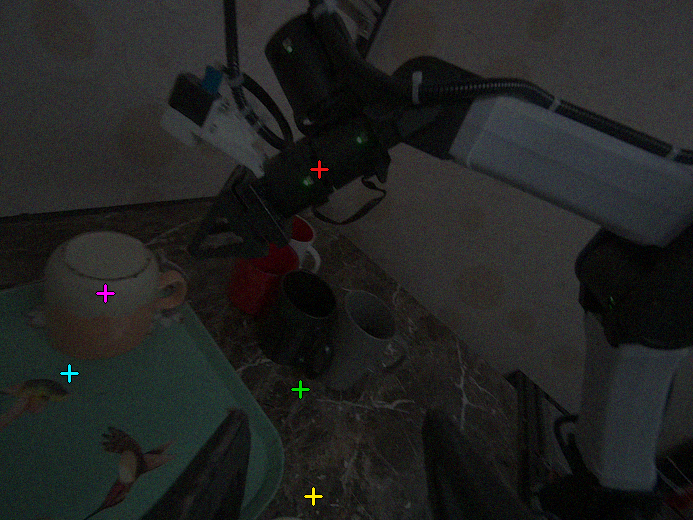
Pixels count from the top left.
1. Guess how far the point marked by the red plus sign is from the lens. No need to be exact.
About 26 centimetres from the camera.
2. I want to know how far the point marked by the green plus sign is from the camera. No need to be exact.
38 centimetres.
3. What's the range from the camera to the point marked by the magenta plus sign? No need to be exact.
25 centimetres.
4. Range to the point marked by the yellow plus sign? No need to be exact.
30 centimetres or so.
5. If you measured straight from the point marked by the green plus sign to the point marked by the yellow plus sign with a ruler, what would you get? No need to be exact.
About 11 centimetres, straight-line.
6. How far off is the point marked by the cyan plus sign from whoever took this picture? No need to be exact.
Around 27 centimetres.
